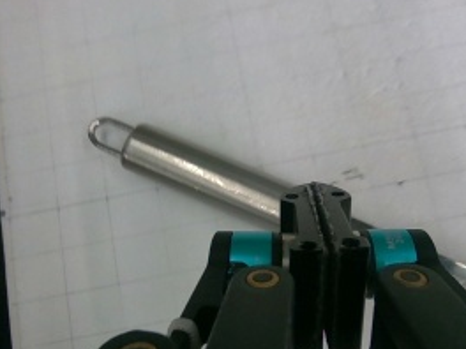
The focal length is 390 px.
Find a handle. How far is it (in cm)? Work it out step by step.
Pixel: (200, 177)
Endpoints: (181, 183), (195, 149)
Size in the image = sqrt((195 - 181)^2 + (183 - 149)^2) = 37 px
True size ≈ 1.6 cm
Depth = focal length * true size / size in the image = 390 * 1.6 / 37 = 16.9 cm
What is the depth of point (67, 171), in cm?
17.7
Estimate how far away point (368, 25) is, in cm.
18.1
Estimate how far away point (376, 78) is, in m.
0.177
